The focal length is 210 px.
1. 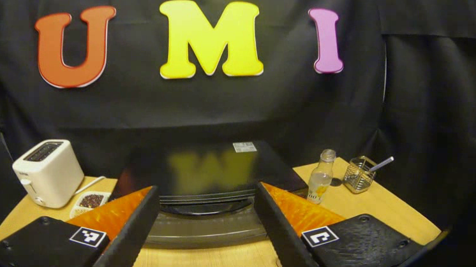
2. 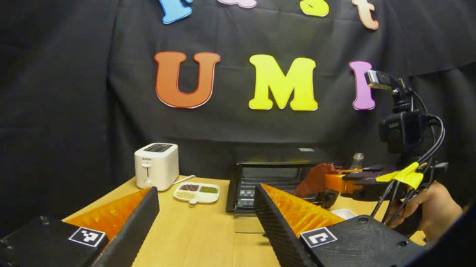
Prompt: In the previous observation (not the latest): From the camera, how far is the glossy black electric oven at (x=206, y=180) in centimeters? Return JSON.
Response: {"value_cm": 32.2}

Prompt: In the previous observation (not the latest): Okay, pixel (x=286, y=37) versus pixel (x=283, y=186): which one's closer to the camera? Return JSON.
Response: {"value": "pixel (x=283, y=186)"}

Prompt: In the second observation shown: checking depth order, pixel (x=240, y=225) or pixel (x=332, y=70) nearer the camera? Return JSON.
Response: {"value": "pixel (x=240, y=225)"}

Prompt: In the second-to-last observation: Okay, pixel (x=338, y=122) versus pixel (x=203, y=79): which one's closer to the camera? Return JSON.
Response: {"value": "pixel (x=203, y=79)"}

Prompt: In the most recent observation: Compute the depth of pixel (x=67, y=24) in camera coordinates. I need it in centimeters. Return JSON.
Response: {"value_cm": 45.1}

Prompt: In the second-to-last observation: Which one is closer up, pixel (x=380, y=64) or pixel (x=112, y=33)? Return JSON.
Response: {"value": "pixel (x=112, y=33)"}

